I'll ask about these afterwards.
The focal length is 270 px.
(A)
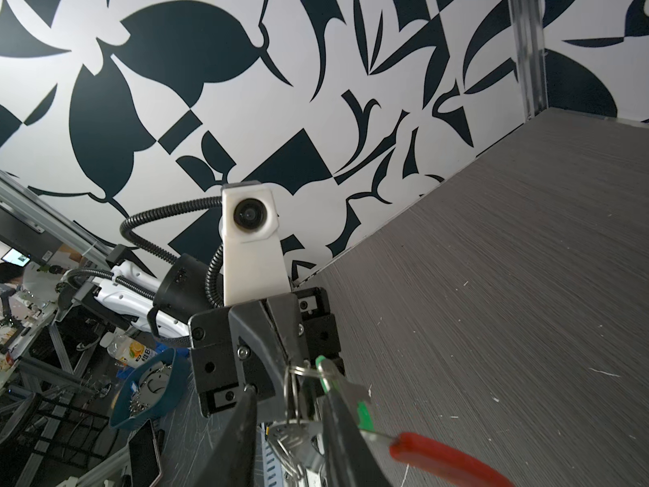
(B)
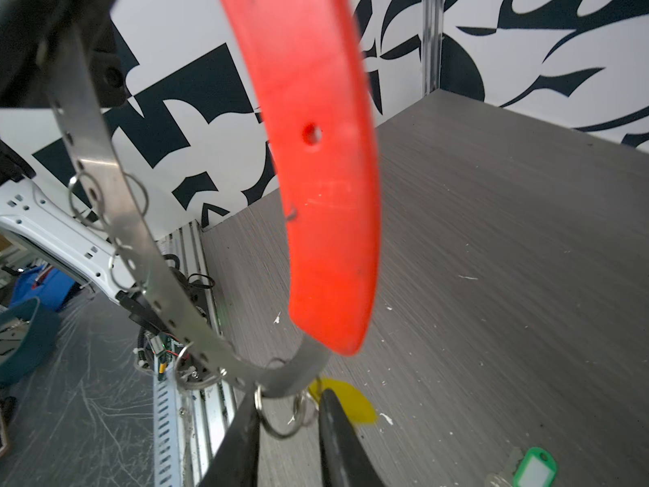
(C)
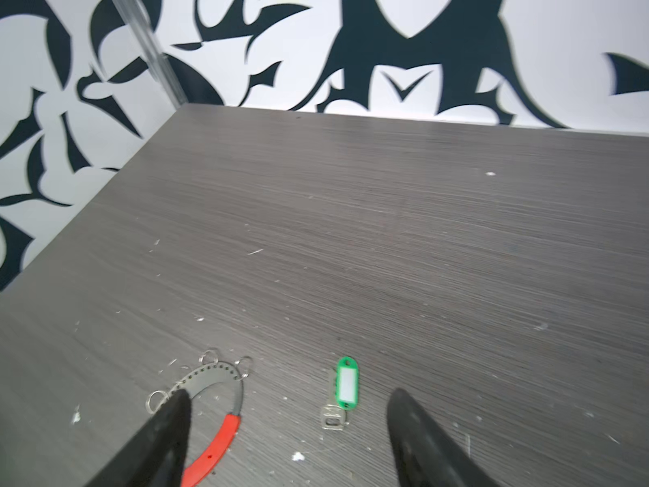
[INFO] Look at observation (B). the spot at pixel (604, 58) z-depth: 0.496 meters
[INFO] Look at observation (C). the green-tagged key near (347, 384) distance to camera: 0.288 meters
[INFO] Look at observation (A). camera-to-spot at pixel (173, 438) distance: 0.615 meters
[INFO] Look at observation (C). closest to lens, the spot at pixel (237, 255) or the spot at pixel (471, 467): the spot at pixel (471, 467)
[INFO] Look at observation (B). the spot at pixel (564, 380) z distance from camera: 0.322 meters
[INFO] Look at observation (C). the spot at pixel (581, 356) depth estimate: 0.290 meters
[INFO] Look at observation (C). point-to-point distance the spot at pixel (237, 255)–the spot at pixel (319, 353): 0.185 meters
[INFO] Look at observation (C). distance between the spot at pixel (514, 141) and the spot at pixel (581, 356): 0.305 meters
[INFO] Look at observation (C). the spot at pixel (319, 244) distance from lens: 0.395 meters
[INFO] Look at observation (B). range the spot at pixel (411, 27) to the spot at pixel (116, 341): 0.934 meters
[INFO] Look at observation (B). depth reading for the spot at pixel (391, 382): 0.354 meters
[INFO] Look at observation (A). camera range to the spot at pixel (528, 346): 0.413 meters
